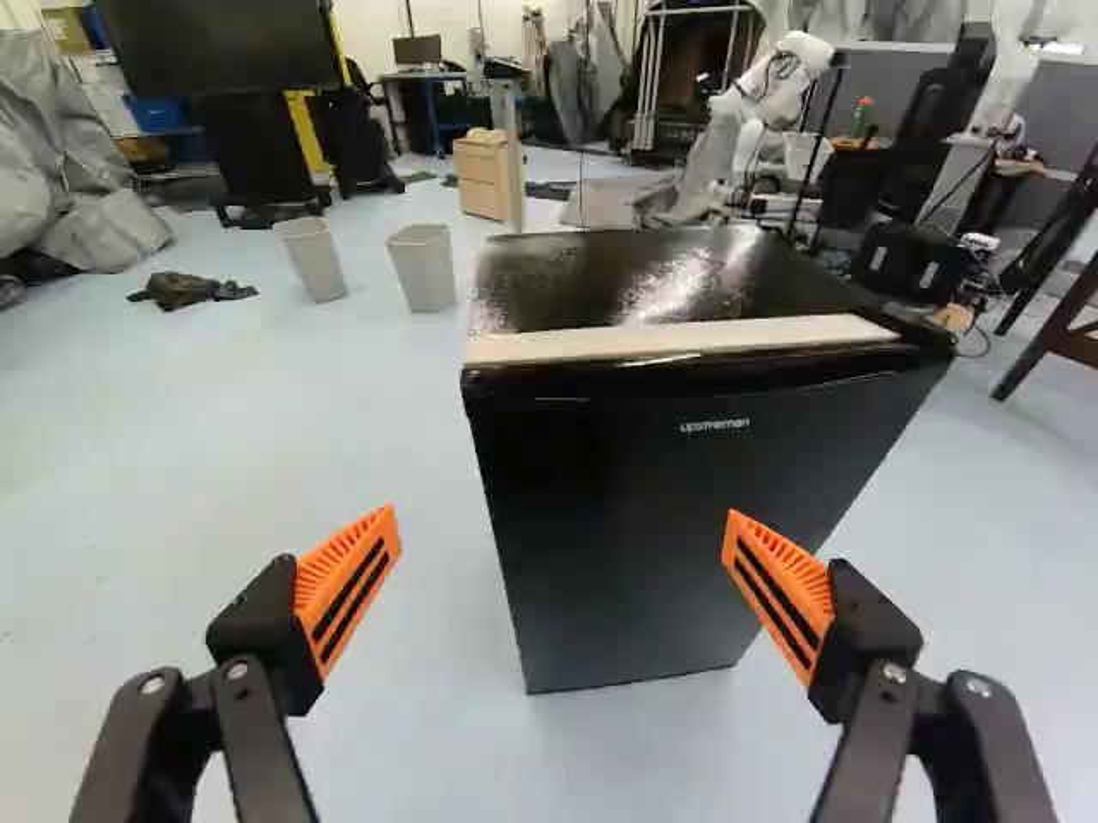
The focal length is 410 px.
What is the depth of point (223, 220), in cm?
380.5
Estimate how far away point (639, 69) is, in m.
4.817
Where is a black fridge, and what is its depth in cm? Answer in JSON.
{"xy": [599, 282], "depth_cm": 52.1}
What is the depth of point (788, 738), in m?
0.830
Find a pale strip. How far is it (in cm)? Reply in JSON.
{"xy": [687, 340], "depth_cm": 40.7}
